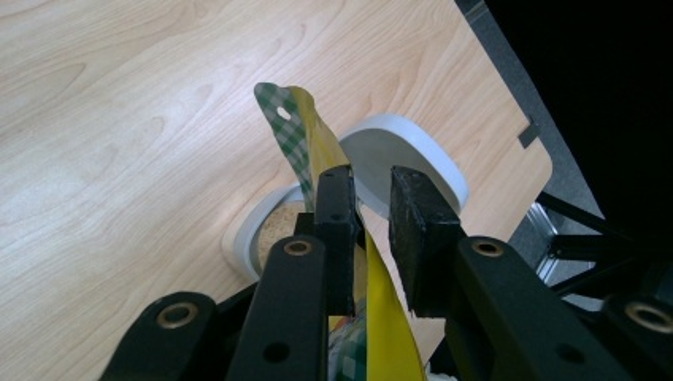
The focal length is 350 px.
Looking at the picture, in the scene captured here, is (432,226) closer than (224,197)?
Yes

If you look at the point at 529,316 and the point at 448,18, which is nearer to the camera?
the point at 529,316

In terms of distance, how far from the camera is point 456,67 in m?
0.431

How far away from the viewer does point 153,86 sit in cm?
28.0

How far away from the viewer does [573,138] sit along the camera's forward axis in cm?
124.7

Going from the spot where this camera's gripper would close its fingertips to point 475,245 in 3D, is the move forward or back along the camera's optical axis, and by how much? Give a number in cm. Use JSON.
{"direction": "back", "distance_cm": 3.7}

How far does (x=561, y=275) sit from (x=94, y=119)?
1754 mm

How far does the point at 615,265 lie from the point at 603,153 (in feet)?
1.351

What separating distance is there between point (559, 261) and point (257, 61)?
1640 mm

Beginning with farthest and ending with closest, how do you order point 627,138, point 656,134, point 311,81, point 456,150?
1. point 627,138
2. point 656,134
3. point 456,150
4. point 311,81

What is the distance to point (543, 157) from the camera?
48.7cm

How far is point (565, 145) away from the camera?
138.6cm

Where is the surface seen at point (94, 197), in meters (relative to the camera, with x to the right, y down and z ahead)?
(-0.180, 0.005, 0.254)

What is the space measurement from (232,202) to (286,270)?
0.245 metres

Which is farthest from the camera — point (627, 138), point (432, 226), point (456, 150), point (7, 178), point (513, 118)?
point (627, 138)

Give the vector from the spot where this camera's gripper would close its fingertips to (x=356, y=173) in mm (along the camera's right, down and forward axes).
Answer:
(3, -13, 111)

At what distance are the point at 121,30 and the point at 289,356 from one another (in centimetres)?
31.9

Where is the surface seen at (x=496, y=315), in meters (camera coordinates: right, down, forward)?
(0.026, 0.020, 0.056)

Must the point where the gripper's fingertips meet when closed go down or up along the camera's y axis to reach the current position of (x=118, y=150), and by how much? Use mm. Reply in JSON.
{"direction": "up", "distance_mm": 33}

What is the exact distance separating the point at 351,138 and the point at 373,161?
2.0cm

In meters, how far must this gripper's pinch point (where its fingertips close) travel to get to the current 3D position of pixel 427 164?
0.068

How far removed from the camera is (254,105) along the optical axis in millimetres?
315

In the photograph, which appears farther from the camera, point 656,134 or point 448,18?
point 656,134

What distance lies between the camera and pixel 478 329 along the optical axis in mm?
68

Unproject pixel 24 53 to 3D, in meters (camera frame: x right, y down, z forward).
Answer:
(-0.224, -0.099, 0.246)

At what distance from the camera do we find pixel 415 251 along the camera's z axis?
3.21 inches

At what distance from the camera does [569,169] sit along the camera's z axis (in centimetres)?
145.9
